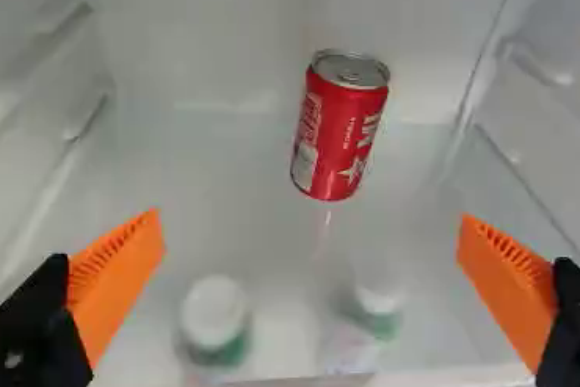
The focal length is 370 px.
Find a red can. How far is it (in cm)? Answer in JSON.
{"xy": [339, 129], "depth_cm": 25.4}
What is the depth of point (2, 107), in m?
0.20
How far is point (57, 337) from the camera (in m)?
0.11
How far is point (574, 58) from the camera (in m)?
0.30
